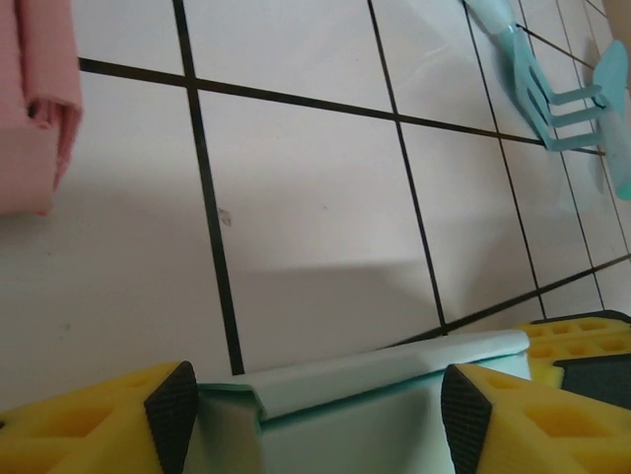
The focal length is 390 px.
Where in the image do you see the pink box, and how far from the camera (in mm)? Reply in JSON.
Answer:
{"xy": [35, 99], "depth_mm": 56}

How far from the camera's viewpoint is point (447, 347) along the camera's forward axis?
0.108m

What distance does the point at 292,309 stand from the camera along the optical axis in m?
0.128

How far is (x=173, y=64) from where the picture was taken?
0.120 meters

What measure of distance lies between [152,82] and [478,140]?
184mm

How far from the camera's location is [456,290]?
185 millimetres

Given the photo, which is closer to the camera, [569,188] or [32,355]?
[32,355]

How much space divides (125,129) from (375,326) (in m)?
0.107

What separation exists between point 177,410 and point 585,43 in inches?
20.73

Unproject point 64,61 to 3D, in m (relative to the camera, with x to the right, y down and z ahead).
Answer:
(-0.038, -0.027, 0.058)

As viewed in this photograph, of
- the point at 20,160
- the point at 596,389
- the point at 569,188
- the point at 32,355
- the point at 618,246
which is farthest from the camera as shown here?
the point at 618,246

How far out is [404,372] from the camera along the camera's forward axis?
0.095 metres

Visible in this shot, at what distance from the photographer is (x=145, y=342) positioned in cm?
10.0

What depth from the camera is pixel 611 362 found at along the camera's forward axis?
133mm

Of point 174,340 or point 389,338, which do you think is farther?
point 389,338

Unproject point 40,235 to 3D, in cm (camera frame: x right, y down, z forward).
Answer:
(-6.4, -0.1, 9.1)

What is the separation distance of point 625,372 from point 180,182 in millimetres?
159

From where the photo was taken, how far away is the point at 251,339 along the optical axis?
117 millimetres
